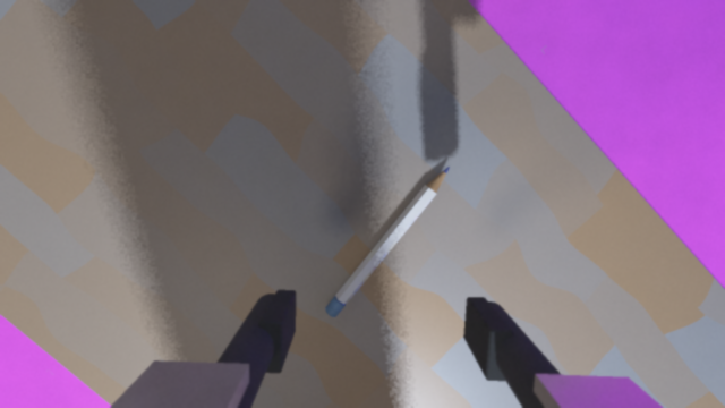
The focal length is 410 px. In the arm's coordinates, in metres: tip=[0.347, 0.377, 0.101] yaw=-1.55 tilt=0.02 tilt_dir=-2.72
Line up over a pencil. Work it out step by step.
Pencil: at (385, 245)
Spot straight below the gripper: (374, 268)
Offset right in the image ≈ 0.005 m
Offset up in the image ≈ 0.012 m
Image right, in the arm's axes = (cos(yaw), sin(yaw)) = (cos(-1.55), sin(-1.55)) = (0.021, -1.000)
Image up, in the arm's axes = (-sin(yaw), cos(yaw)) = (1.000, 0.021)
Move = offset right × image right + offset up × image up = 0.005 × (0.021, -1.000) + 0.012 × (1.000, 0.021) = (0.012, -0.005) m
Target = tip + move = (0.347, 0.377) + (0.012, -0.005) = (0.359, 0.372) m
Distance to move = √(0.012² + (-0.005)²) = 0.013 m
Lined up before moving (within 0.02 m)? 0.013 < 0.02, so yes
